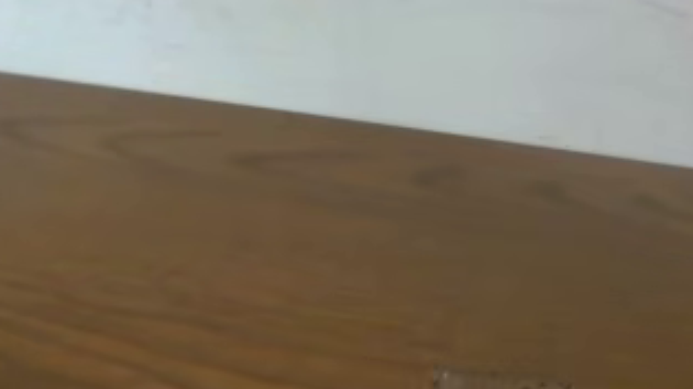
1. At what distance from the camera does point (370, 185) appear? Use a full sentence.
Measured from the camera, point (370, 185) is 51.2 cm away.
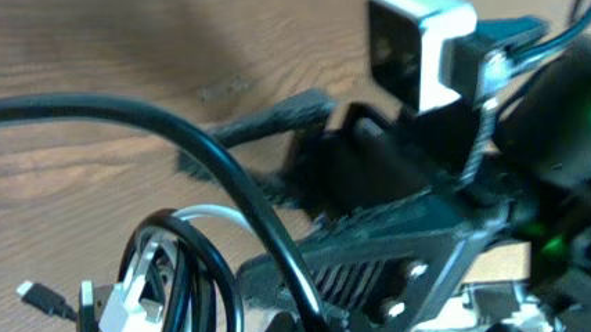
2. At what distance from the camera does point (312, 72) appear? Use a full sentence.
Measured from the camera, point (312, 72) is 66.4 cm away.
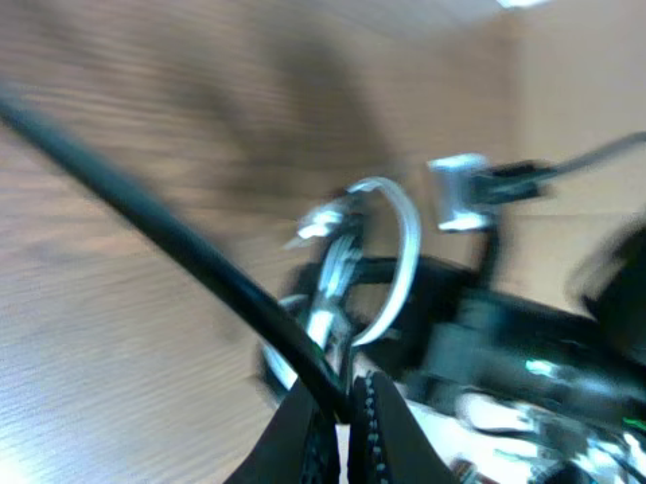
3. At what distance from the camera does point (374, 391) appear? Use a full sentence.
Measured from the camera, point (374, 391) is 8.1 cm away.
